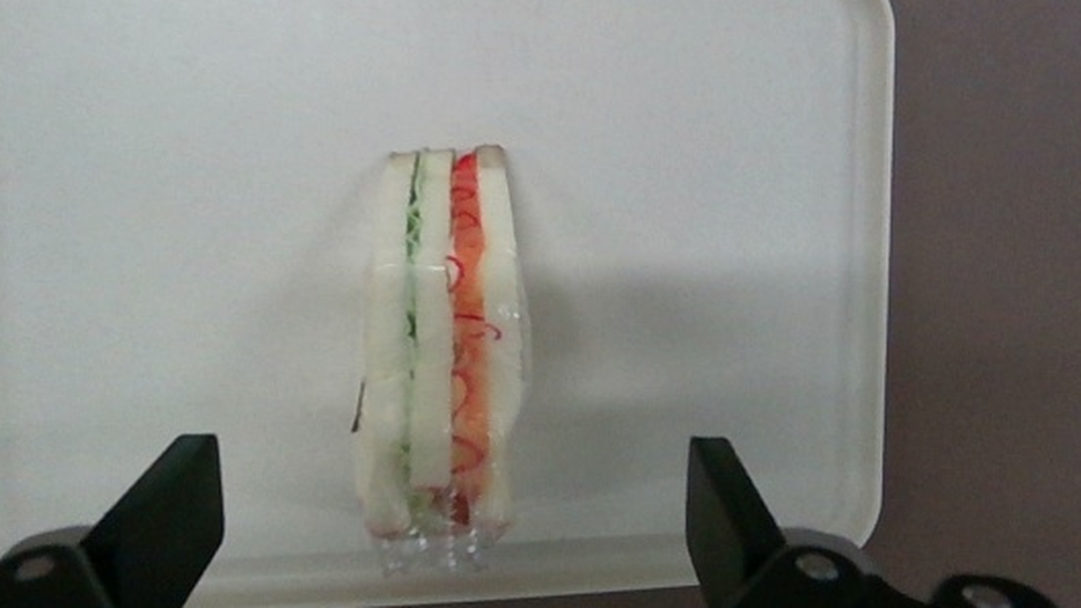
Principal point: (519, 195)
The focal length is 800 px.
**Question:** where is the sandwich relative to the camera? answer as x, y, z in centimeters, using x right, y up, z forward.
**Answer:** (-2.4, -5.0, 26.2)

